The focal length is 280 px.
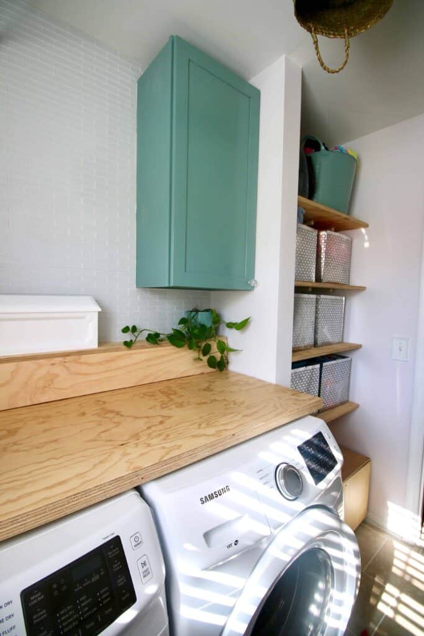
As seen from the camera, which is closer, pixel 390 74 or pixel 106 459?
pixel 106 459

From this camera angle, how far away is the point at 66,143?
1.18 metres

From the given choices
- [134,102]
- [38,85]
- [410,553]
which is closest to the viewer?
[38,85]

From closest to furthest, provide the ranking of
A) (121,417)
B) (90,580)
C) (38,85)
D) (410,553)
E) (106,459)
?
(90,580)
(106,459)
(121,417)
(38,85)
(410,553)

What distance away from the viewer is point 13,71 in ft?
3.50

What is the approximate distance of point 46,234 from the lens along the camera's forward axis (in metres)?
1.16

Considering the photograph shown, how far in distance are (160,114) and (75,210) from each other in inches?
20.9

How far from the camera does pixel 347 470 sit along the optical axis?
5.31ft

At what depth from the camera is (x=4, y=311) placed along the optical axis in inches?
37.2

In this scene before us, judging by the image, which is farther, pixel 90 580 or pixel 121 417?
pixel 121 417

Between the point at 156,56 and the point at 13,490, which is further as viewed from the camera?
the point at 156,56

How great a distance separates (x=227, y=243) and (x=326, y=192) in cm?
77

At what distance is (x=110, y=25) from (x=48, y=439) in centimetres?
156

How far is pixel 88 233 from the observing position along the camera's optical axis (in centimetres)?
126

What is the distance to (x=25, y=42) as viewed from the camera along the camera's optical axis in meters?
1.09

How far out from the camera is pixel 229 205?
126 centimetres

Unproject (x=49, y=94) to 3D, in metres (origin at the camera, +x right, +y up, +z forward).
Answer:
(-0.65, 0.90, 1.14)

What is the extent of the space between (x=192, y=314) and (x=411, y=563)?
1.79 metres

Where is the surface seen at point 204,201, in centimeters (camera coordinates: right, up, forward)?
(-3, 49, 118)

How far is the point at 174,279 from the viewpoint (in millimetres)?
1100

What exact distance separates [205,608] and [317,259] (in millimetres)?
1572

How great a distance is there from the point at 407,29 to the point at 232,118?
28.7 inches

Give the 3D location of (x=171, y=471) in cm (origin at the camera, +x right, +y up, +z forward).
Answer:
(-10, -38, 71)
